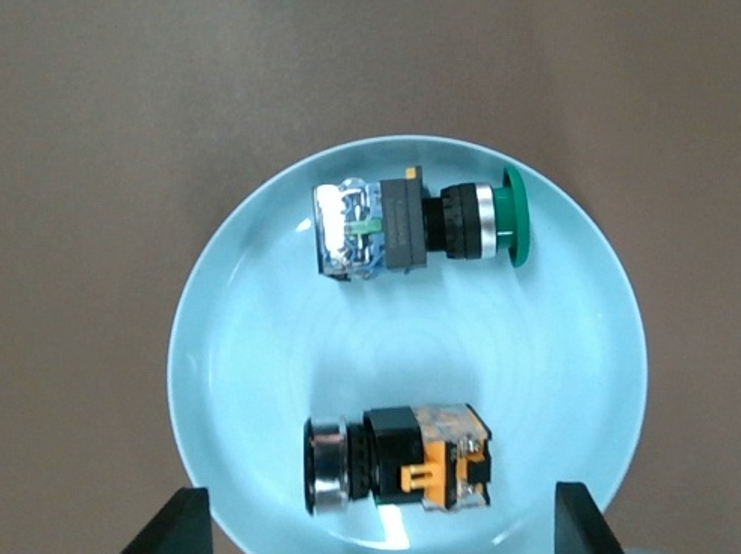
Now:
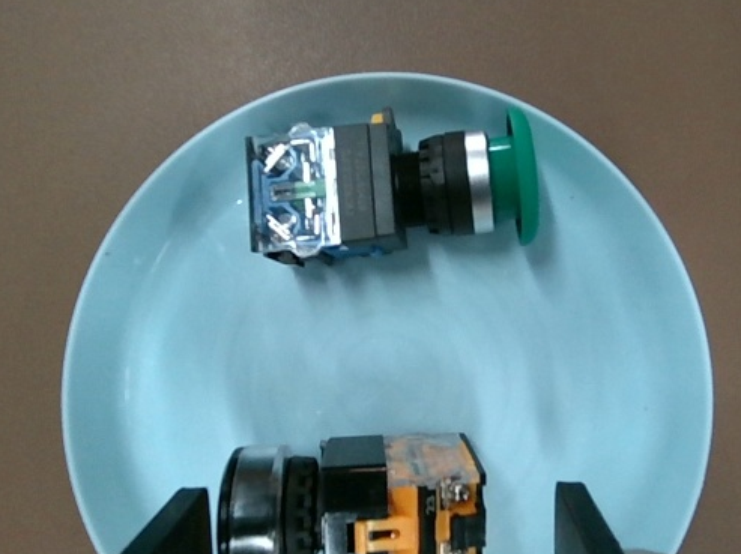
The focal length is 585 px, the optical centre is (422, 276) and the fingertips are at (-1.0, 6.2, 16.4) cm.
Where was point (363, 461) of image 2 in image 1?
[400, 426]
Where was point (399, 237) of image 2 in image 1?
[424, 261]
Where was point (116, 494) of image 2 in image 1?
[203, 451]
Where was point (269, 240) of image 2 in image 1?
[331, 266]
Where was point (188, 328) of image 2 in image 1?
[256, 325]
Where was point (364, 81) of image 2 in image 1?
[398, 141]
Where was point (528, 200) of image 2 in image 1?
[522, 237]
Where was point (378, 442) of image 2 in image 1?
[408, 411]
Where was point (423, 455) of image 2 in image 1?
[442, 420]
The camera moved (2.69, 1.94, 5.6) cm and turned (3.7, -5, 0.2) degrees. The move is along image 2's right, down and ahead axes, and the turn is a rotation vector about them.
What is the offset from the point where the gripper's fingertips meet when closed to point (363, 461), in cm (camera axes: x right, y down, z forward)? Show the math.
Same point in image 1: (400, 426)
Lens distortion: small
Without the rotation = (400, 426) rotated by (-3.7, 5, -0.2) degrees = (452, 467)
Parallax in x = 452 - 363 = 89 px
Pixels from centre = 452 - 422 = 30 px
Depth = (focal length × move right - pixels from centre × move ahead) / parallax = (585 × 2.69 - 30 × 5.6) / 89 = (1573.65 - 168) / 89 = 1405.65 / 89 = 15.8 cm
Right of the camera = (x - centre x) × depth / focal length = (363 - 422) × 15.8 / 585 = -1.6 cm
Down from the camera = (y - centre y) × depth / focal length = (461 - 276) × 15.8 / 585 = 5.0 cm
Offset = (right, down, depth) - fingertips = (-1.6, 5.0, 15.8) - (-1.0, 6.2, 16.4) = (-0.6, -1.2, -0.6) cm
Between the fingers? maybe
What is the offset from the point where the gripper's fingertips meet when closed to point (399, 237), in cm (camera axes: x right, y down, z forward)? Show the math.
Same point in image 1: (424, 261)
Lens distortion: small
Without the rotation = (424, 261) rotated by (-3.7, 5, -0.2) degrees = (475, 299)
Parallax in x = 475 - 399 = 76 px
Pixels from centre = 475 - 422 = 53 px
Depth = (focal length × move right - pixels from centre × move ahead) / parallax = (585 × 2.69 - 53 × 5.6) / 76 = (1573.65 - 296.8) / 76 = 1276.85 / 76 = 16.8 cm
Right of the camera = (x - centre x) × depth / focal length = (399 - 422) × 16.8 / 585 = -0.7 cm
Down from the camera = (y - centre y) × depth / focal length = (237 - 276) × 16.8 / 585 = -1.1 cm
Offset = (right, down, depth) - fingertips = (-0.7, -1.1, 16.8) - (-1.0, 6.2, 16.4) = (0.3, -7.3, 0.4) cm
Between the fingers? no
